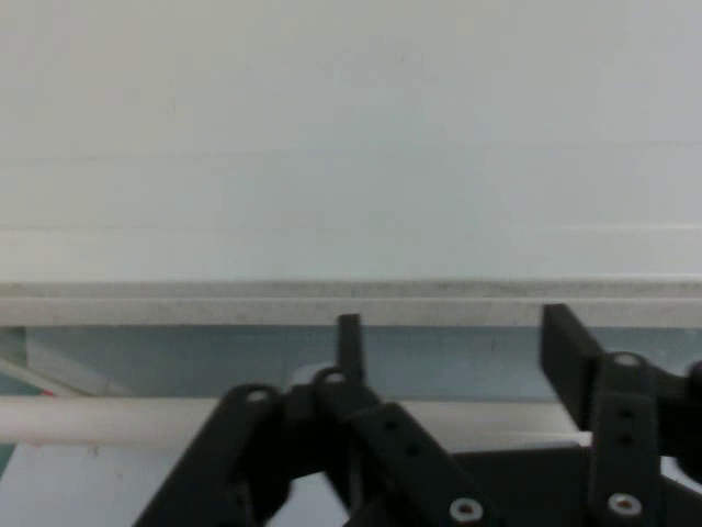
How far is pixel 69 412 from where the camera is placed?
0.826ft

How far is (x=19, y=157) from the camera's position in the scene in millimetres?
285

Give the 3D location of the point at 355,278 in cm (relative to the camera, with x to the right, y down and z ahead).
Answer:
(0.2, 0.6, 24.6)

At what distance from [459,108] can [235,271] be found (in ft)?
0.365

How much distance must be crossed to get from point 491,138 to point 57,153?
181 millimetres

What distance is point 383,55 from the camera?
284 millimetres

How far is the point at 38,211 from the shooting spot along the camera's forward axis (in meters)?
0.273

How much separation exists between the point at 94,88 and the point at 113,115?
19 mm

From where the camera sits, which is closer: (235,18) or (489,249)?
(489,249)

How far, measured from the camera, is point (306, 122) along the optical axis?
0.275 m

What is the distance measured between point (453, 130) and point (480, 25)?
5.3cm

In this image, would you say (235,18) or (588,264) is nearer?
(588,264)

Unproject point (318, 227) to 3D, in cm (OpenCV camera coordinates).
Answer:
(-1.3, -1.3, 25.6)

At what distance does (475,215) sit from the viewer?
9.86 inches

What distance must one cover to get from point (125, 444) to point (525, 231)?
17.0 centimetres

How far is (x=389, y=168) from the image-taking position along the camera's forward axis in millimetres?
262

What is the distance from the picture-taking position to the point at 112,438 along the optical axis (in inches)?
9.86

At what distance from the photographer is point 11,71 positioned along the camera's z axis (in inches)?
11.95

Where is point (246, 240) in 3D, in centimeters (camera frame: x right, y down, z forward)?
(-4.1, -0.8, 25.7)

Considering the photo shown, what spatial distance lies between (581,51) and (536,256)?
9.4cm
